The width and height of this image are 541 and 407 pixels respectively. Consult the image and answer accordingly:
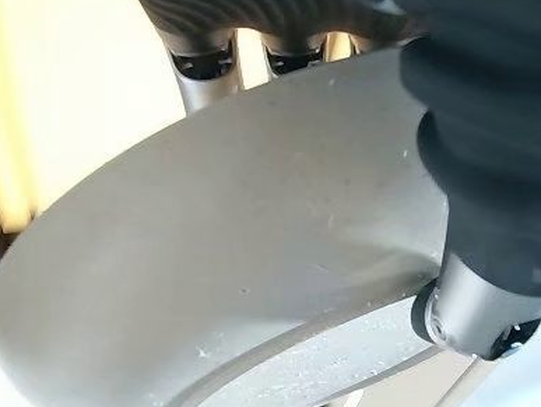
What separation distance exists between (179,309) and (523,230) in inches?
3.42

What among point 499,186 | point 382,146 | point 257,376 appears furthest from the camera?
point 257,376

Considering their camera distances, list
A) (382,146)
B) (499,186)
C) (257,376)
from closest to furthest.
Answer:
(499,186)
(382,146)
(257,376)

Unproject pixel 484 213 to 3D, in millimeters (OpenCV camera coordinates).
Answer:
(34, 1, 66)

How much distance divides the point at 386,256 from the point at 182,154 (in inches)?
2.06

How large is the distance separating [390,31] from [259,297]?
0.242 feet

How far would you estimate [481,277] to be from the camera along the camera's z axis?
0.261ft

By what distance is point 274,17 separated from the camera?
0.108 metres

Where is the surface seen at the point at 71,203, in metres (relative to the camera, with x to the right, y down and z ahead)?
(-0.049, 0.001, 0.120)

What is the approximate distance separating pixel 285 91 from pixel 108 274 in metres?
0.063

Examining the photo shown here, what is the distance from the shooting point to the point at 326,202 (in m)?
0.101

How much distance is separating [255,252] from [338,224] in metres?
0.023

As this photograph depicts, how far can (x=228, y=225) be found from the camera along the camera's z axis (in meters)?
0.111

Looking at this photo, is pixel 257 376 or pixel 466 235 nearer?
pixel 466 235

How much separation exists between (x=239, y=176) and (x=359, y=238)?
0.031 meters

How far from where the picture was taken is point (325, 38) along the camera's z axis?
0.131m

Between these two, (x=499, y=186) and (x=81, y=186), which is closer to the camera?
(x=499, y=186)

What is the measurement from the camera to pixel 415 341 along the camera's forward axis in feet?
0.521

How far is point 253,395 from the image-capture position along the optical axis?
5.98 inches

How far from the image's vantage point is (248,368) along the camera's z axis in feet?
0.398

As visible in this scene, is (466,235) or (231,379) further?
(231,379)

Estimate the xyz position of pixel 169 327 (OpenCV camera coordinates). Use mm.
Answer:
(-26, 33, 117)

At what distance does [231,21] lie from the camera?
0.367 ft
